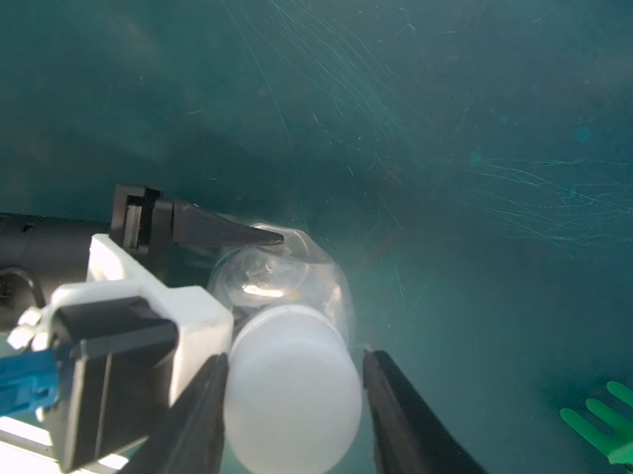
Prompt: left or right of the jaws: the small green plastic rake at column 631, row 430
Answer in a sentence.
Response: I'm going with right.

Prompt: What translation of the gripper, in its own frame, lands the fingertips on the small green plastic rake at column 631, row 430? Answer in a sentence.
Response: You'd move 29.5 centimetres to the right, 19.0 centimetres down and 8.7 centimetres forward.

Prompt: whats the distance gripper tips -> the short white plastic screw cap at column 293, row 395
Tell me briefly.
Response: Looks like 0.9 centimetres.

